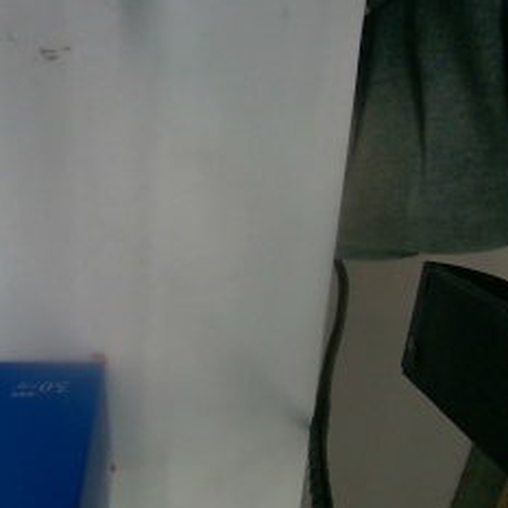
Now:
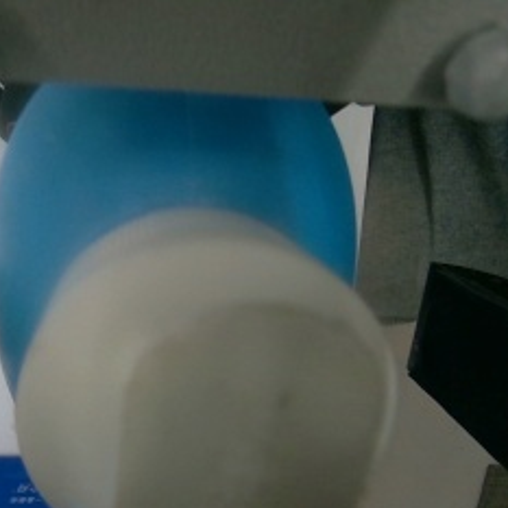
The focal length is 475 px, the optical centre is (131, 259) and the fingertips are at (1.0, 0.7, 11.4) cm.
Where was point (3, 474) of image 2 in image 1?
[5, 375]
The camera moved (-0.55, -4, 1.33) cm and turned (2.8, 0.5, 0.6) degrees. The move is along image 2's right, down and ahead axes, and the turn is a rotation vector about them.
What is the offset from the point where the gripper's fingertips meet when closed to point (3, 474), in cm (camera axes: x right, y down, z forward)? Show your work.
Same point in image 1: (5, 375)
Lens distortion: small
Corrected for the turn = (5, 375) rotated by (-2.8, -0.5, -0.6) degrees = (0, 402)
Disparity in y = 402 - 474 = -72 px
Pixels from centre = 402 - 259 = 143 px
Depth = (focal length * move down - pixels from centre * move ahead) / disparity = (475 * (-4) - 143 * 1.33) / (-72) = (-1900 - 190.19) / (-72) = -2090.19 / (-72) = 29.0 cm
Right of the camera = (x - centre x) * depth / focal length = (3 - 131) * 29.0 / 475 = -7.8 cm
Down from the camera = (y - centre y) * depth / focal length = (474 - 259) * 29.0 / 475 = 13.1 cm
From the fingertips = (right, down, depth) - fingertips = (-7.8, 13.1, 29.0) - (1.0, 0.7, 11.4) = (-8.8, 12.4, 17.6) cm
Between the fingers? no
